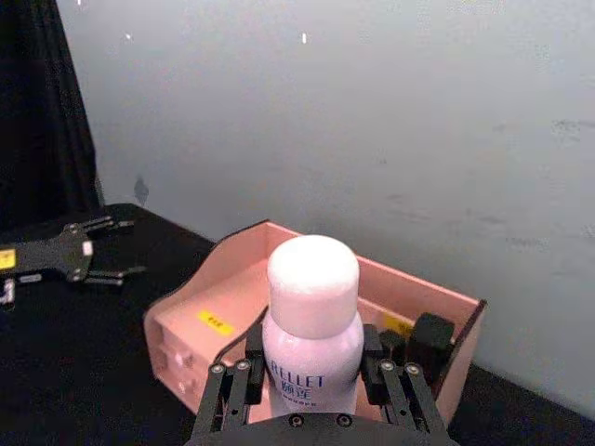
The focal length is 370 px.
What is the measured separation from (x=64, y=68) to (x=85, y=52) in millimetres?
88

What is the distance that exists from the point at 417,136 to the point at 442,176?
0.174ft

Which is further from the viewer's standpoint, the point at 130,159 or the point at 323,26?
the point at 130,159

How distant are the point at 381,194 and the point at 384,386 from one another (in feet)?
1.17

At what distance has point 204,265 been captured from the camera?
1.381ft

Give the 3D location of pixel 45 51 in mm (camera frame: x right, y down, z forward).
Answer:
(-568, -391, 824)

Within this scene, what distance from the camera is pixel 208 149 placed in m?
0.66

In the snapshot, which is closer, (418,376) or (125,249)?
(418,376)

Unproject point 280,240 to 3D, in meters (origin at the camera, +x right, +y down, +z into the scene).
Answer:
(-0.019, 0.022, 0.474)

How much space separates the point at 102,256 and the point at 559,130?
0.69 m

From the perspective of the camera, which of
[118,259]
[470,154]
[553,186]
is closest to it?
[553,186]

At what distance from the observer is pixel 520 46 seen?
0.33 m

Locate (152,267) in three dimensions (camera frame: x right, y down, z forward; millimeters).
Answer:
(-246, 76, 633)

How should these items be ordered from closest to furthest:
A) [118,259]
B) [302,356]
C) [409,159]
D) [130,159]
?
[302,356], [409,159], [118,259], [130,159]

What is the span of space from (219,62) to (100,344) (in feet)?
1.45

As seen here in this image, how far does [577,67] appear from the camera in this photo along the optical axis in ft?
1.01

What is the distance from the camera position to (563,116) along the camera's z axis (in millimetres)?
324

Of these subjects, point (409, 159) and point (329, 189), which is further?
point (329, 189)

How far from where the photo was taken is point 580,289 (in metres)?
0.36

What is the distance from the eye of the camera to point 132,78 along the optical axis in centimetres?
74.0

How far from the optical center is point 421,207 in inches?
17.20

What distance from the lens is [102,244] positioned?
0.70 meters

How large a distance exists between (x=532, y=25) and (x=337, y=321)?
13.47 inches
